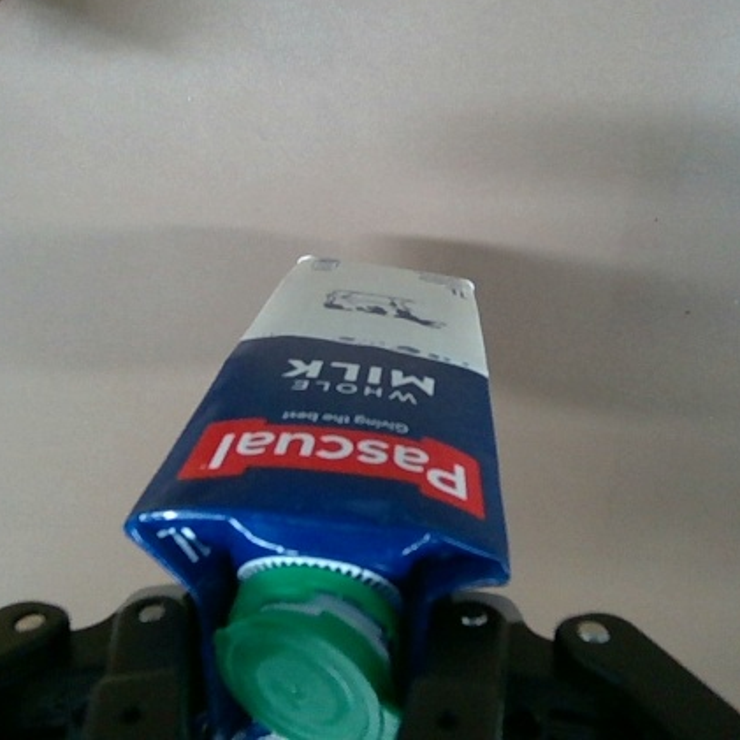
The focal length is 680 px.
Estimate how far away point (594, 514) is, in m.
0.440
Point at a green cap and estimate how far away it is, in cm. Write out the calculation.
Pixel: (303, 651)
Opposite edges: (217, 652), (387, 652)
Apparent span = 387 − 217 = 170 px
True span ≈ 2.8 cm
Depth = focal length × true span ÷ apparent span = 680 × 2.8 ÷ 170 = 11.2 cm
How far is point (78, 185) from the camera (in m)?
0.397
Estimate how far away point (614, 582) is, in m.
0.456
